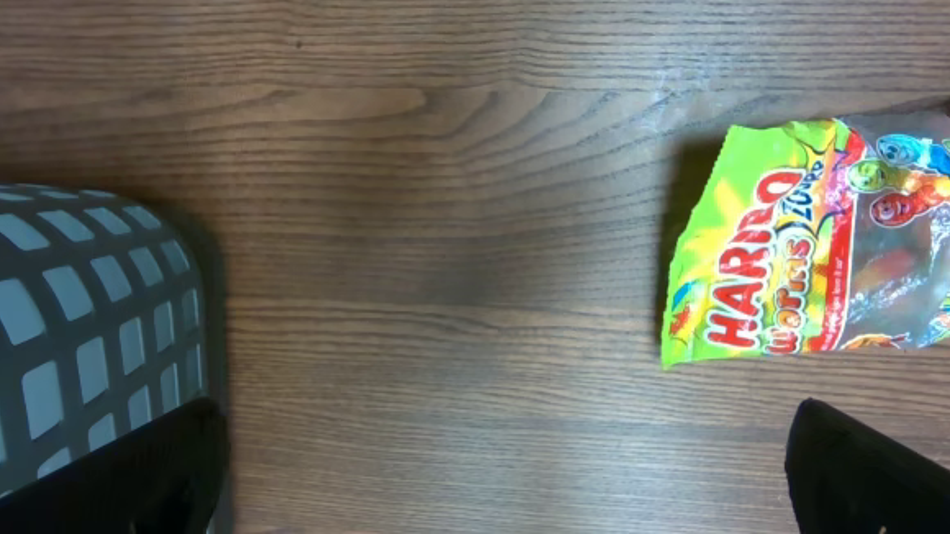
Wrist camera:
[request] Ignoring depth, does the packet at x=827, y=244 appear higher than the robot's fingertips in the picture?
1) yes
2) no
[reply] 1
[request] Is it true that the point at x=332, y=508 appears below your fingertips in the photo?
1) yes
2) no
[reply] 1
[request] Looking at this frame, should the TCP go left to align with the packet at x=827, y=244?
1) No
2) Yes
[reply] 1
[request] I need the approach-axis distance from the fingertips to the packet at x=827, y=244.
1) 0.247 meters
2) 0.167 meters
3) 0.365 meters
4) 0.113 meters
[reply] 2
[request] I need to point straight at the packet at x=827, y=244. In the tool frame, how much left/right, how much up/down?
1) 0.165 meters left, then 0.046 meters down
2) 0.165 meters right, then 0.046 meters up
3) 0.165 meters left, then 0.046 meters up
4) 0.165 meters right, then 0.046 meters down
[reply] 4
